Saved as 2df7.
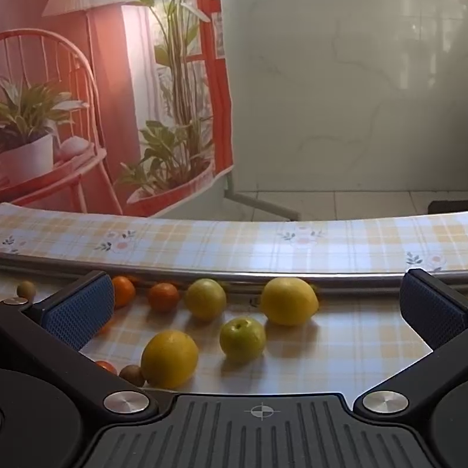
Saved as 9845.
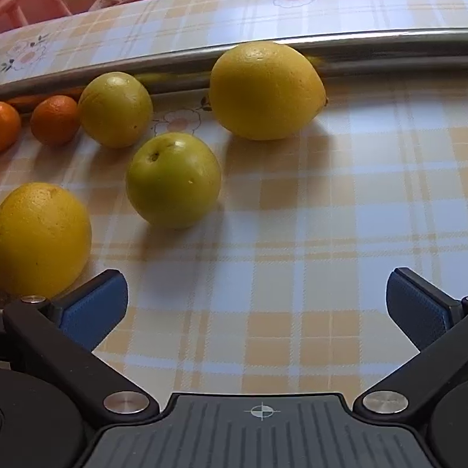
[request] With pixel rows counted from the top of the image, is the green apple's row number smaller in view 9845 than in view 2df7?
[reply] Yes
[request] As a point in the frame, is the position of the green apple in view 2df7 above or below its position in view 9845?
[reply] Below
